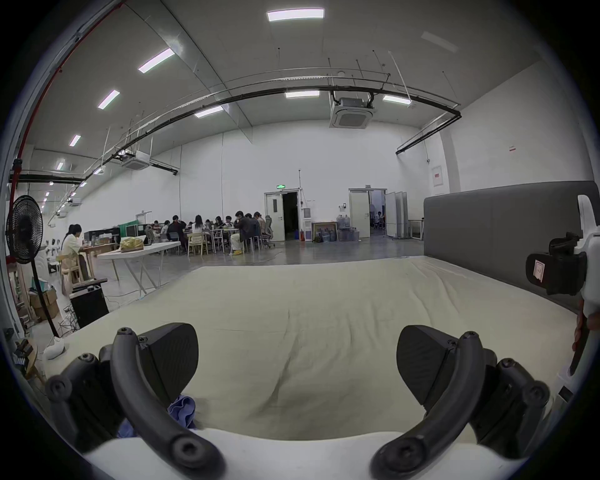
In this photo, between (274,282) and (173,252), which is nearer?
(274,282)

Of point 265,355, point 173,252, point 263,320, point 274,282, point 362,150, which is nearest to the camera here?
point 265,355

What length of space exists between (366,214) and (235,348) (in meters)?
7.518

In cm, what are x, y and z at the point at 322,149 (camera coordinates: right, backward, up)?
(96.5, -690.1, 388.0)

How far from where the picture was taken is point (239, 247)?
4.795 meters

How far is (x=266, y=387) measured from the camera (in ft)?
0.945

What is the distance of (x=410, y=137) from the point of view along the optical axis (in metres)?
6.574

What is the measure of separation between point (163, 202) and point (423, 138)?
1177.7 cm

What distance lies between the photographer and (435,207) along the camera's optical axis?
1111 mm

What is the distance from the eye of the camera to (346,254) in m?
4.415

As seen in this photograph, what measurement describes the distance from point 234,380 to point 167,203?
9710 millimetres

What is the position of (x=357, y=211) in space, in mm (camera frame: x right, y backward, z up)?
(2427, -7160, 1252)

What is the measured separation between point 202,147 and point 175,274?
6861mm

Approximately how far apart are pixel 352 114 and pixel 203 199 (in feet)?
22.569

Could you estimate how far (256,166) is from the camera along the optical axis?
704.4 cm

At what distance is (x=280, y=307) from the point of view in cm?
67.2

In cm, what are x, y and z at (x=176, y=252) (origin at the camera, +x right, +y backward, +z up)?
(-429.1, -518.7, -38.9)

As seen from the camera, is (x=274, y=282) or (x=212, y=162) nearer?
(x=274, y=282)

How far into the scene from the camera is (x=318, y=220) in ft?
23.761

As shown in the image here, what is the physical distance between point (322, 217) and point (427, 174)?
5.653 m

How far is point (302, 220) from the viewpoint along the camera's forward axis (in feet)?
23.545

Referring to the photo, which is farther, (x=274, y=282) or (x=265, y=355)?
(x=274, y=282)

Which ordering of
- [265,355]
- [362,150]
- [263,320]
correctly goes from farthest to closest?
[362,150]
[263,320]
[265,355]
